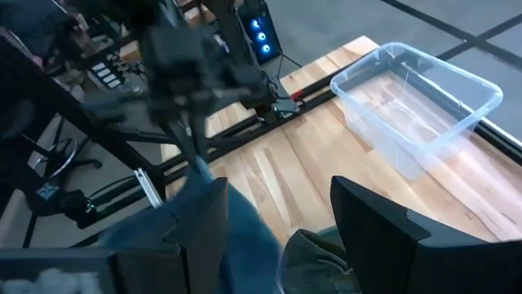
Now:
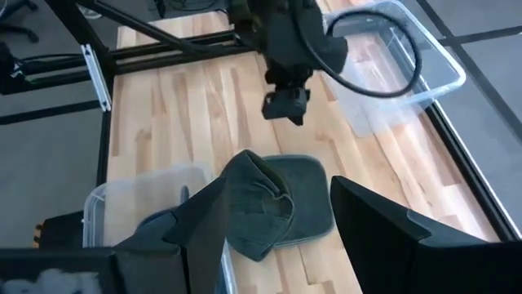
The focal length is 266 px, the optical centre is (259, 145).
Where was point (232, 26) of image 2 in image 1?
[253, 111]
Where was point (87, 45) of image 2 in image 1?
[139, 169]
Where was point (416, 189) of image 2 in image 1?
[502, 221]
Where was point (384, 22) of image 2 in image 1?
[393, 59]
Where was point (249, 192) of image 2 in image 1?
[316, 271]
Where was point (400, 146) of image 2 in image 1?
[461, 177]
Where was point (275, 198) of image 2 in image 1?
[344, 272]
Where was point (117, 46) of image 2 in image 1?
[163, 160]
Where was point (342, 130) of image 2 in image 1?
[391, 177]
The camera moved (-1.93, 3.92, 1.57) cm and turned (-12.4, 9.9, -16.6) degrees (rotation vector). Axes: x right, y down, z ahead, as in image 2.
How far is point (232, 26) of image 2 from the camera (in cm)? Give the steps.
Match in image 1: (253, 111)
Lens distortion: small
Without the rotation = (253, 111) rotated by (12.4, -9.9, 16.6) degrees = (225, 42)
Shift in y = 42 − 26 = 16 px
Pixels from centre = 42 − 145 = -103 px
Depth = (focal length × move down − pixels from centre × move ahead) / shift = (266 × 3.92 − (-103) × 1.57) / 16 = (1042.72 − (-161.71)) / 16 = 1204.43 / 16 = 75.3 cm
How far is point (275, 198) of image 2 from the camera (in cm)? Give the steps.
Match in image 1: (344, 272)
Lens distortion: small
Without the rotation = (344, 272) rotated by (12.4, -9.9, 16.6) degrees = (264, 216)
Shift in y = 216 − 198 = 18 px
Pixels from centre = 216 − 145 = 71 px
Depth = (focal length × move down − pixels from centre × move ahead) / shift = (266 × 3.92 − 71 × 1.57) / 18 = (1042.72 − 111.47) / 18 = 931.25 / 18 = 51.7 cm
